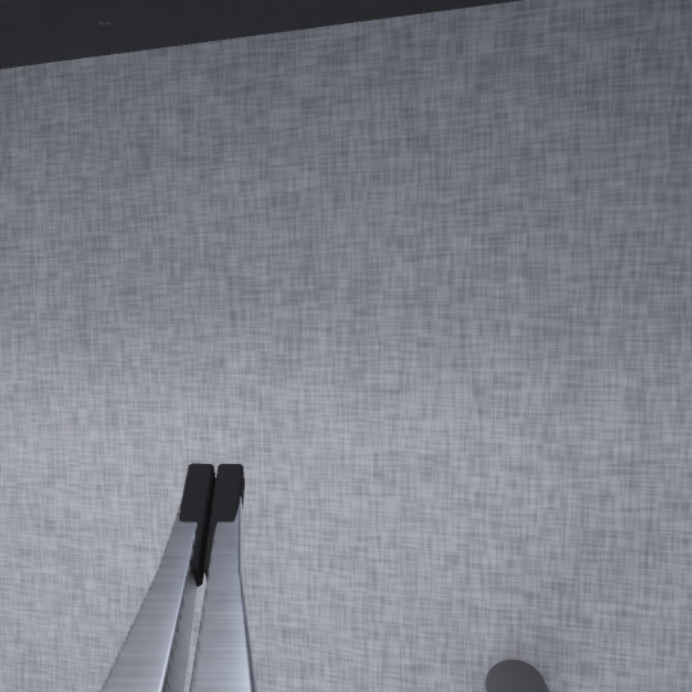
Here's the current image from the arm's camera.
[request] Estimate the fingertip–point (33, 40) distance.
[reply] Point (33, 40) sits 13.3 centimeters from the gripper's fingertips.
